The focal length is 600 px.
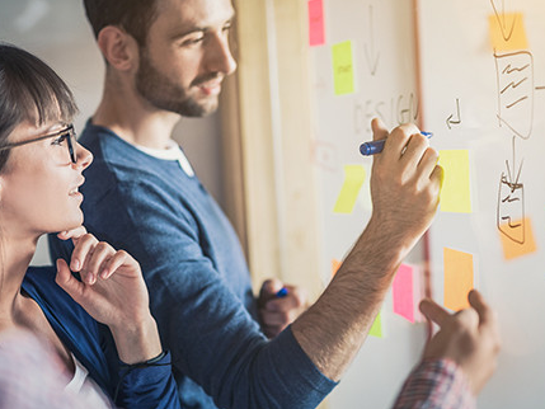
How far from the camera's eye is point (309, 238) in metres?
1.42

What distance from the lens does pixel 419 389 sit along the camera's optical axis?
27.7 inches

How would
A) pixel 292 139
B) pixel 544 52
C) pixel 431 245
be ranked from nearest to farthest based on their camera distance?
1. pixel 544 52
2. pixel 431 245
3. pixel 292 139

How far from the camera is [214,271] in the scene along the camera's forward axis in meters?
1.00

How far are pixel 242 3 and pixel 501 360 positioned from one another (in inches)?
37.5

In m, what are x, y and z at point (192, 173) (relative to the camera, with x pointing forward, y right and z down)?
(1.24, -0.16, -0.06)

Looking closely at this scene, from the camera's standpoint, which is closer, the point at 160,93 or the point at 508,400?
the point at 508,400

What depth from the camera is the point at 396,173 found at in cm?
84

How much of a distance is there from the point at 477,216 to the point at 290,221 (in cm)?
61

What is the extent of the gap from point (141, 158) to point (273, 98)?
1.53 ft

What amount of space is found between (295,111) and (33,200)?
2.28ft

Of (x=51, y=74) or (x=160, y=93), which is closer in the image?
(x=51, y=74)

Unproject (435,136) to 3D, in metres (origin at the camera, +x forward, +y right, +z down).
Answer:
(0.98, 0.27, -0.11)

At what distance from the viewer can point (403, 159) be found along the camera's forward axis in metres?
0.84

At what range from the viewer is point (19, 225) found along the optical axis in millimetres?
876

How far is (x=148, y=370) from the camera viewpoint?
3.03ft

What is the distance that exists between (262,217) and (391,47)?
599mm

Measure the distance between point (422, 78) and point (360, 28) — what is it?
0.69ft

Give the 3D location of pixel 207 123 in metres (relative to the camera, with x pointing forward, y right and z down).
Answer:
(1.45, -0.16, -0.20)

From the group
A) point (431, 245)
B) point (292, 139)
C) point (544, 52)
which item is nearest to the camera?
point (544, 52)

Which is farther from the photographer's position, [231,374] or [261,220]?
[261,220]

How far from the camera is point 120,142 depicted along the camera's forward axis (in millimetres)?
1070

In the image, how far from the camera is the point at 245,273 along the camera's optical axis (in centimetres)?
125
